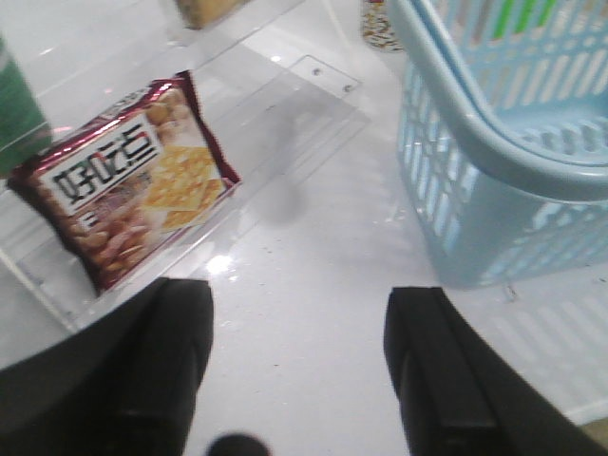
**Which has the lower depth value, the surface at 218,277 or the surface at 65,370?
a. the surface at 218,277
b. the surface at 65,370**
b

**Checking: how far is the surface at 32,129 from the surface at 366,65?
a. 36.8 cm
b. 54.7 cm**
a

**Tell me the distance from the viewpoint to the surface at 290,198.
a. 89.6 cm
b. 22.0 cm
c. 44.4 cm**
c

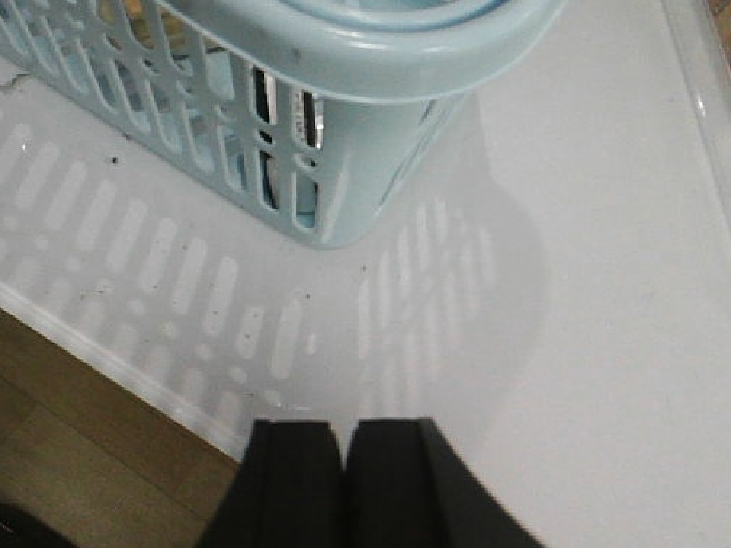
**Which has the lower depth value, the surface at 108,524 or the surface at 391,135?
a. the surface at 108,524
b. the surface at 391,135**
b

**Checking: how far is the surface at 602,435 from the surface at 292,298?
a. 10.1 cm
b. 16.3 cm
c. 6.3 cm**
b

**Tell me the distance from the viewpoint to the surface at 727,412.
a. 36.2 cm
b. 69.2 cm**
a

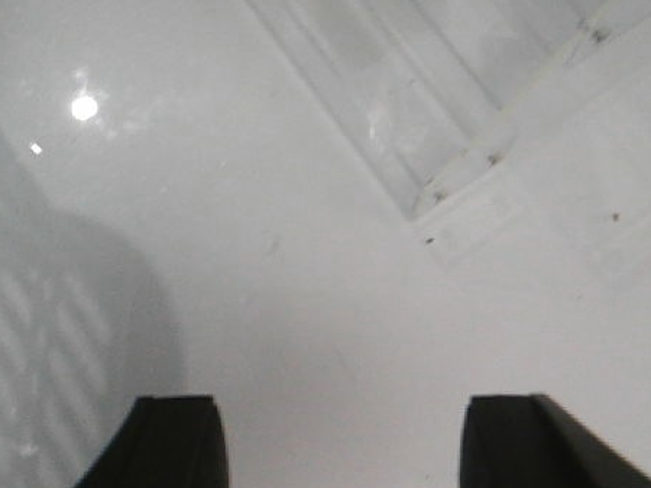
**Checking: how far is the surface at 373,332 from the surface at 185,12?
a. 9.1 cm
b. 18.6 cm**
b

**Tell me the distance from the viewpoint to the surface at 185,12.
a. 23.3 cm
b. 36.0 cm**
b

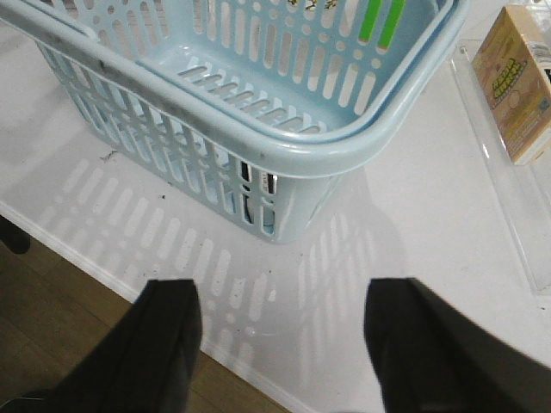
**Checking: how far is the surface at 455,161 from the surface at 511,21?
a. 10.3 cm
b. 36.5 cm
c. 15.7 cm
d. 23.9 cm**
c

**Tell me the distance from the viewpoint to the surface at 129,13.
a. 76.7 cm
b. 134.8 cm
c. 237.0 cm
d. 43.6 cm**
d

